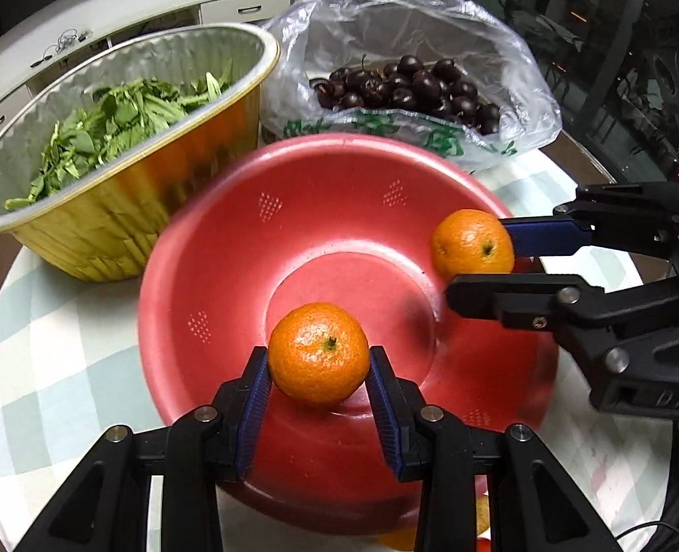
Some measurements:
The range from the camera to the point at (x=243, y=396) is 0.08 m.
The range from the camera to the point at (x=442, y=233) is 0.12 m.
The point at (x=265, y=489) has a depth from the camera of 0.08 m.
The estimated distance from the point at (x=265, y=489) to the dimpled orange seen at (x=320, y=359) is 0.05 m.
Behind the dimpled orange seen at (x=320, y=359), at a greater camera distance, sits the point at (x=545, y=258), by 0.12 m.
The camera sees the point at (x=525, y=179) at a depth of 0.28 m.
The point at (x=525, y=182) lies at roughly 0.27 m from the camera.
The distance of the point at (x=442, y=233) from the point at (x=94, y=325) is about 0.21 m.
